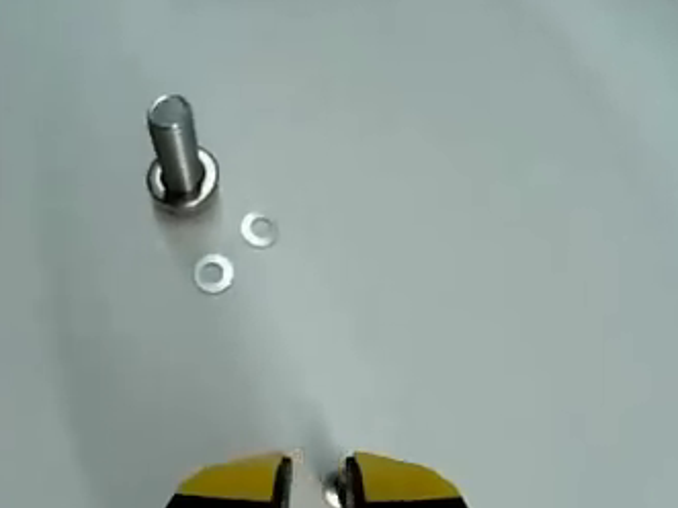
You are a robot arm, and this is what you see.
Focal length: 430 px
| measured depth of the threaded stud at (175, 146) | 16.3 cm |
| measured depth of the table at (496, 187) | 25.5 cm |
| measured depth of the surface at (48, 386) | 16.5 cm |
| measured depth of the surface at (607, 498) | 19.2 cm |
